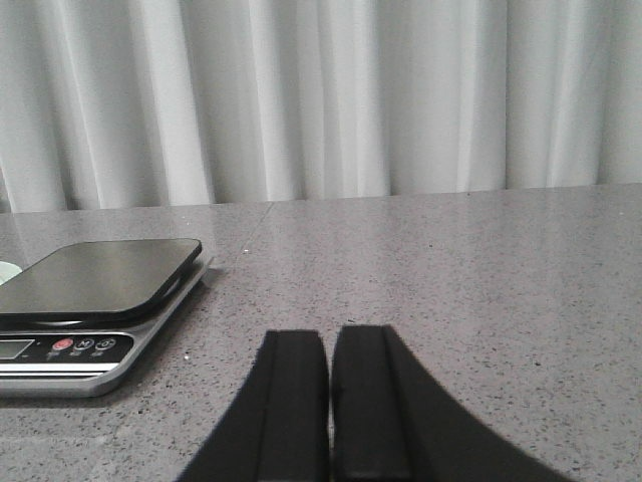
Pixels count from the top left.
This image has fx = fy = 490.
estimated 3D distance, the surface at [363, 179] to the surface at [385, 208] (cm): 8
depth of the surface at [626, 453] (cm): 24
the surface at [505, 195] camera range (cm): 69
distance camera to the surface at [295, 272] (cm): 48
farthest of the surface at [363, 179] and the surface at [406, 366]: surface at [363, 179]
